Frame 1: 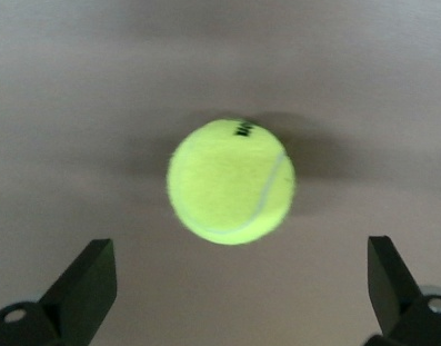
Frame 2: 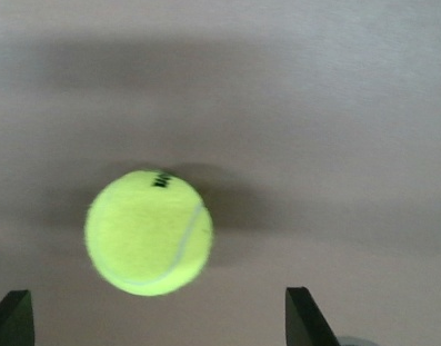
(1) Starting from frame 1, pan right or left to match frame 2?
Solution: Right.
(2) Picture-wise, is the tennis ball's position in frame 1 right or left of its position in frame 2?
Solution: Right.
